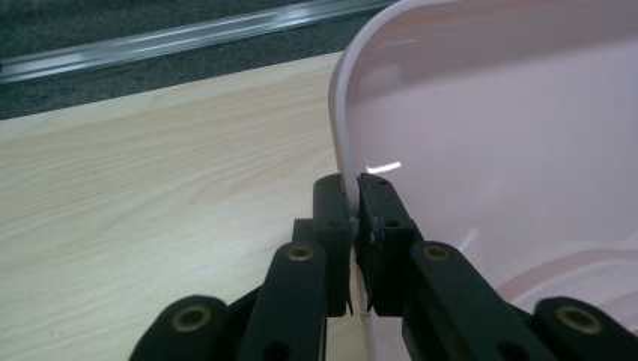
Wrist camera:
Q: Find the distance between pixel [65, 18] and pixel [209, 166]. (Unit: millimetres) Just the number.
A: 1092
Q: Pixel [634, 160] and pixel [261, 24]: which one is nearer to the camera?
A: pixel [634, 160]
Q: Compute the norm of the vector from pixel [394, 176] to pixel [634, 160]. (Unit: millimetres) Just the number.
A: 145
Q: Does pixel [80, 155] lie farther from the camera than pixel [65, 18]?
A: no
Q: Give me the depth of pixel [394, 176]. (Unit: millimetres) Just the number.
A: 166
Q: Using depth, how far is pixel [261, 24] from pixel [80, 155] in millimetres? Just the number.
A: 953
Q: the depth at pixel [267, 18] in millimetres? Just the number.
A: 1086
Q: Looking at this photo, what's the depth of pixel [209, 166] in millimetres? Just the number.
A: 283
